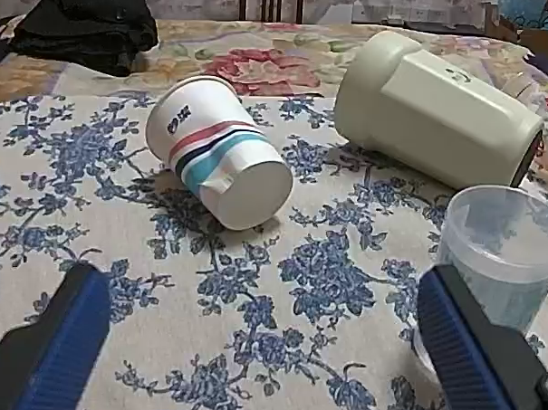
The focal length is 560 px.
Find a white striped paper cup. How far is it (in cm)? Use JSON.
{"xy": [203, 134], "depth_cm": 33.5}
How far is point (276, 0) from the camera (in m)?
2.19
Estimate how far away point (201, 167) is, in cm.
32.7
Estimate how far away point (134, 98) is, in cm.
49.2
